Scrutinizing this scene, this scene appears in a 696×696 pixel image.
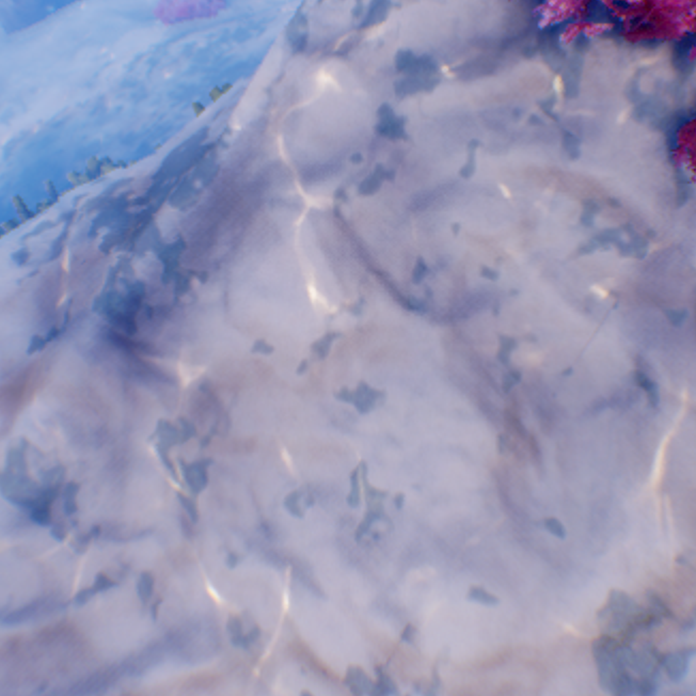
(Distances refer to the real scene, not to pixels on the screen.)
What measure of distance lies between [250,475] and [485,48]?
8.41 ft

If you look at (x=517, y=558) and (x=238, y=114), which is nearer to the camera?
(x=517, y=558)

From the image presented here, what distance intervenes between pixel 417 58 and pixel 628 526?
2.51 m

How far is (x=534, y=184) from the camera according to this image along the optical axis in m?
3.35

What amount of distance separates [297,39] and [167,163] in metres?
1.40

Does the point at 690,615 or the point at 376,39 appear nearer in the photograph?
the point at 690,615

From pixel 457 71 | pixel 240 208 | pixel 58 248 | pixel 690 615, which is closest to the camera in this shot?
pixel 690 615

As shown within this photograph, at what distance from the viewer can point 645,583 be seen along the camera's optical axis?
3.17 m

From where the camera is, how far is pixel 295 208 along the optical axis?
3.71m

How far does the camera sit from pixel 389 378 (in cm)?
353

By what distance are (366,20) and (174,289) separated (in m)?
1.87

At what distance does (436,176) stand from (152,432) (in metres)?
2.12

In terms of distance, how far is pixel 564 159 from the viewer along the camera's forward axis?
3.32m

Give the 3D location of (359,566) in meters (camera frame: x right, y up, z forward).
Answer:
(0.06, -1.04, 3.55)

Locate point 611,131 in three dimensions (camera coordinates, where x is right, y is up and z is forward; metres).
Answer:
(1.32, 1.09, 3.27)

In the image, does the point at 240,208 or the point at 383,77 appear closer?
the point at 383,77

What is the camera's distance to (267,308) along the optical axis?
12.3 ft

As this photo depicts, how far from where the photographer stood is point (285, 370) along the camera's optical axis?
3.69m

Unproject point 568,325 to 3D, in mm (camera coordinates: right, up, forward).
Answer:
(1076, 127, 3324)

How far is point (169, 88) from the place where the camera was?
439 inches

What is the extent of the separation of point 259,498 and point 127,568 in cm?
92

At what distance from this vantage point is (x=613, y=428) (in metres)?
3.25

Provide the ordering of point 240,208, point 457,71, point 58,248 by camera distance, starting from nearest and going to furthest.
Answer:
point 457,71 → point 240,208 → point 58,248
